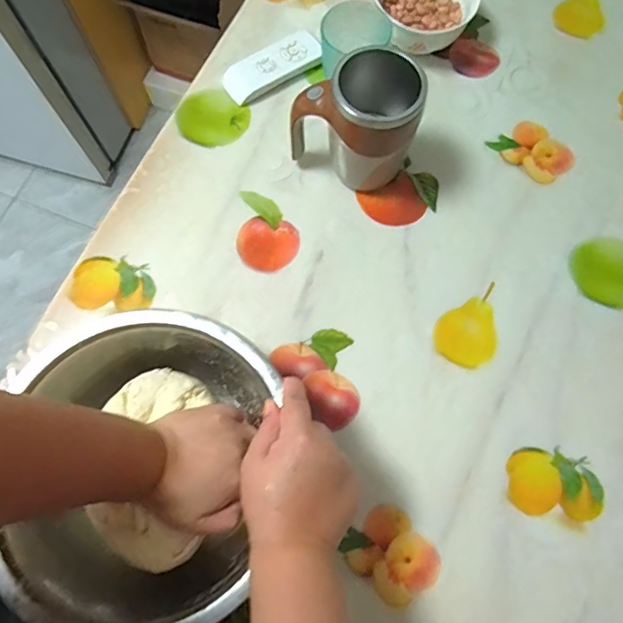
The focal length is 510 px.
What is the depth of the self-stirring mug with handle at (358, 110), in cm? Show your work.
Edge pixels: (361, 48), (361, 191)
True size ≈ 15.0 cm
Size in pixels = 191 - 48 = 143 px
Distance from the camera = focal length × true size / size in pixels = 510 × 15.0 / 143 = 53.5 cm
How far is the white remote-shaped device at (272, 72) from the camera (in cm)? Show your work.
Edge pixels: (226, 92), (318, 41)
True size ≈ 13.2 cm
Size in pixels = √((318 - 226)² + (92 - 41)²) = 105 px
Distance from the camera = focal length × true size / size in pixels = 510 × 13.2 / 105 = 64.1 cm
